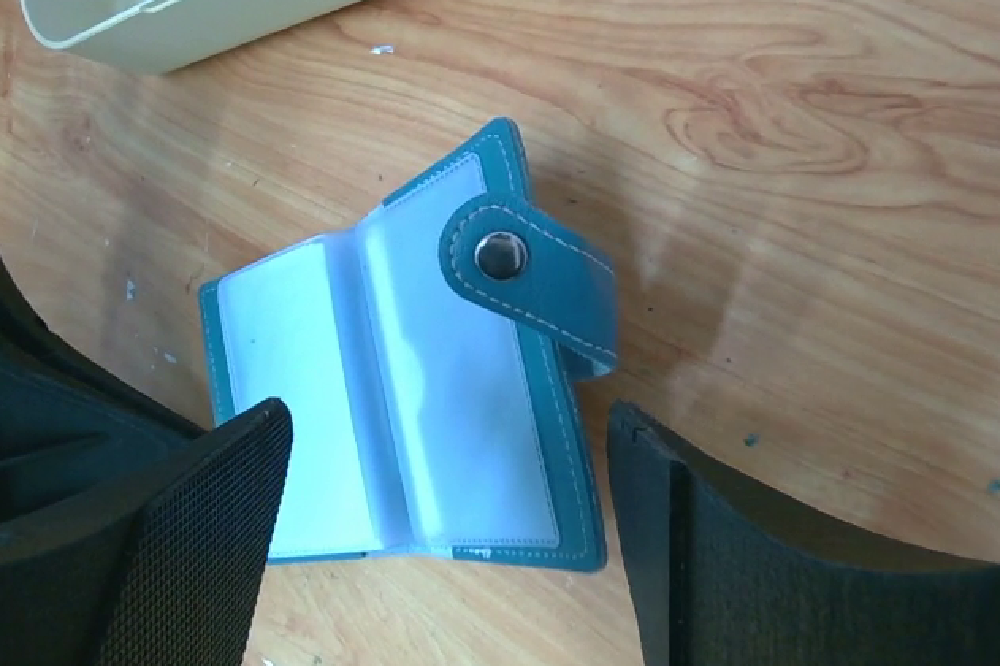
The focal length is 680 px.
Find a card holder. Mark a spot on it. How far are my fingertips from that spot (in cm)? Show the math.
Where the fingertips would meet: at (447, 417), depth ≈ 14.9 cm
Card holder: at (423, 324), depth ≈ 18.3 cm
Ahead = object depth − fingertip depth = 18.3 − 14.9 = 3.4 cm
Right of the fingertips ≈ -0.8 cm
Down from the fingertips ≈ -2.0 cm
Distance = √(ahead² + right² + down²) = √(3.4² + (-0.8)² + (-2.0)²) = 4.0 cm
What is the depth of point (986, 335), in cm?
13.4
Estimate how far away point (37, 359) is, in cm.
23.0
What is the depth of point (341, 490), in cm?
20.3
